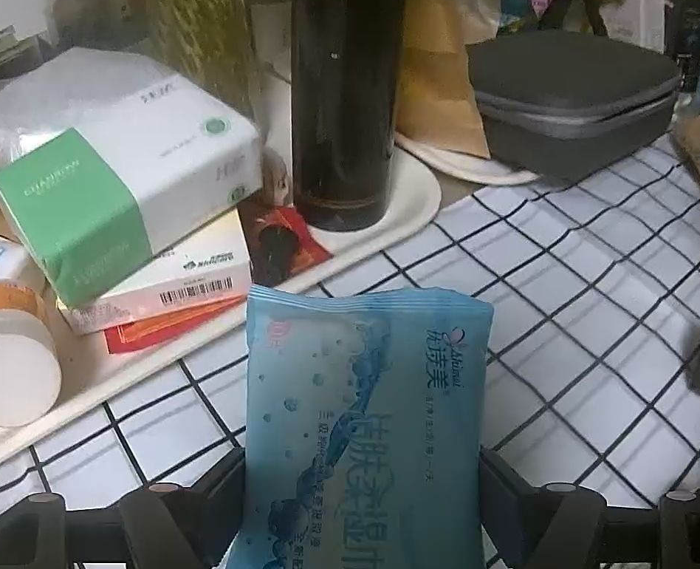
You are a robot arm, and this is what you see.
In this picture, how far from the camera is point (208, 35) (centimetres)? 35.1 cm
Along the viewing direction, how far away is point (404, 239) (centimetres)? 35.0 cm
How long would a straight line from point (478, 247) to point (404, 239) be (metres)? 0.048 m
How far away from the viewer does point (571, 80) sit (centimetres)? 37.2 cm
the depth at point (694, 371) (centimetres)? 26.2 cm
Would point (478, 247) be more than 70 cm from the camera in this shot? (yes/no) no
